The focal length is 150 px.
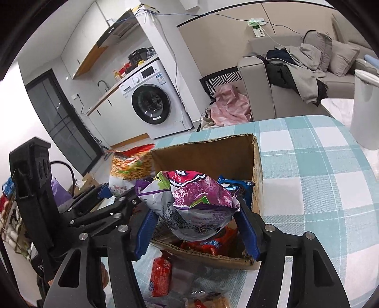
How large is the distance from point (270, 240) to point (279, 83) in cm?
131.5

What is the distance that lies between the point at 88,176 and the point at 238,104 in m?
2.177

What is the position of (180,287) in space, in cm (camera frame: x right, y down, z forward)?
(-2.6, 20.5, 17.6)

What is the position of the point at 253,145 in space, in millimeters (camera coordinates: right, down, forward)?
(86, -28, 208)

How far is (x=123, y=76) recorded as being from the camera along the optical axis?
1947mm

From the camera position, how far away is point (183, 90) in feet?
5.515

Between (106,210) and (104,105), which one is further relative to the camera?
(104,105)

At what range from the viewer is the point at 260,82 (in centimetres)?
106.2

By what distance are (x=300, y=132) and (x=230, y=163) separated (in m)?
0.242

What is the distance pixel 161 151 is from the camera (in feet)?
0.953

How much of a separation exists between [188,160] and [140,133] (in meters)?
2.377

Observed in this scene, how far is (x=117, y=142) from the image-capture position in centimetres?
272.6

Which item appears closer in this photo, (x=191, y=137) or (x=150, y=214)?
(x=150, y=214)

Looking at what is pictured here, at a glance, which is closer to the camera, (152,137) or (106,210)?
(106,210)

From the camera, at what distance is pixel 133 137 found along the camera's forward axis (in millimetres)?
2499

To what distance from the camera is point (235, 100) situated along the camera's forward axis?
2040 millimetres

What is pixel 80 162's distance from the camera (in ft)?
7.413
